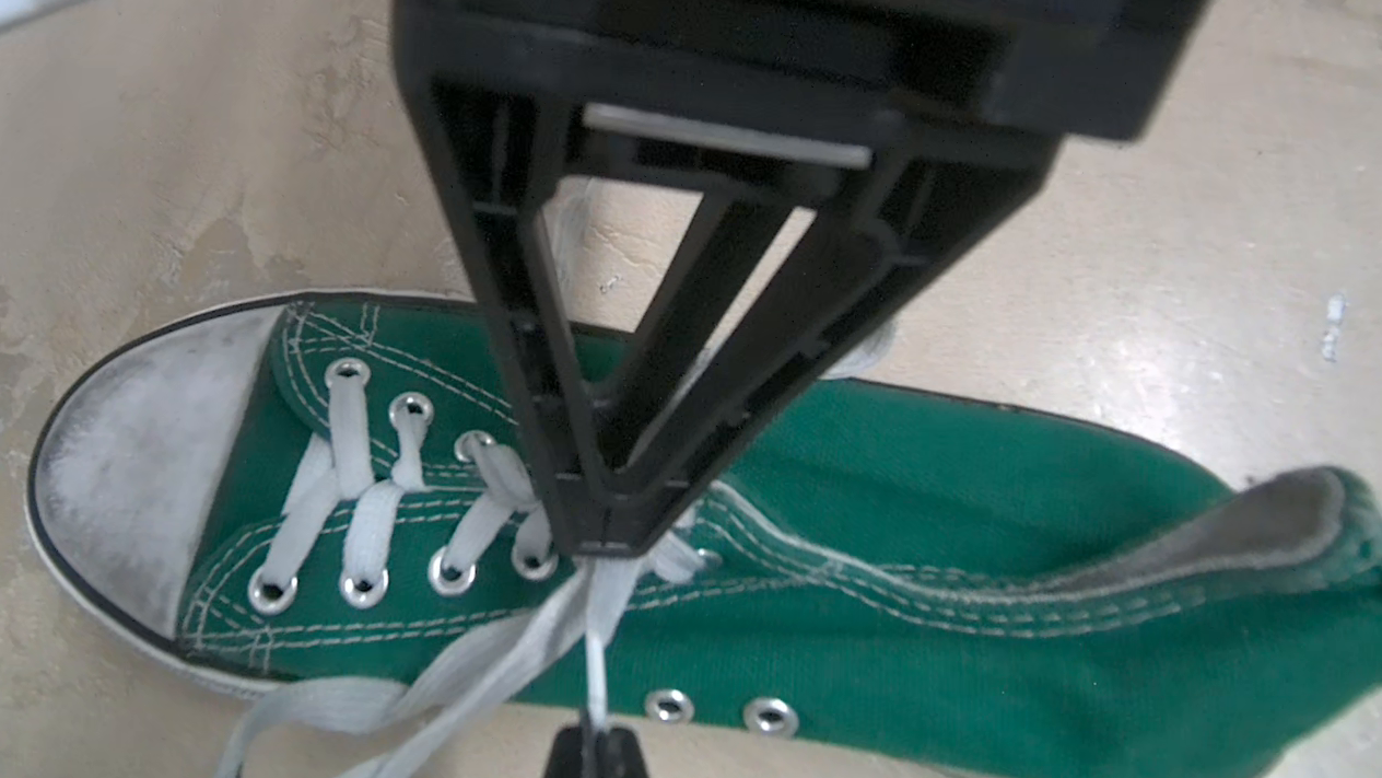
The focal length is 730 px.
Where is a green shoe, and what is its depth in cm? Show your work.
Pixel: (972, 588)
Edge pixels: (78, 598), (1373, 501)
Apparent span = √((1373 − 78)² + (598 − 501)²) = 1299 px
Actual span ≈ 22.5 cm
Depth = focal length × actual span / apparent span = 730 × 22.5 / 1299 = 12.6 cm
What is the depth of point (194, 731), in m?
0.178
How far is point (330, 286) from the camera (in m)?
0.215
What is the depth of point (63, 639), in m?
0.192
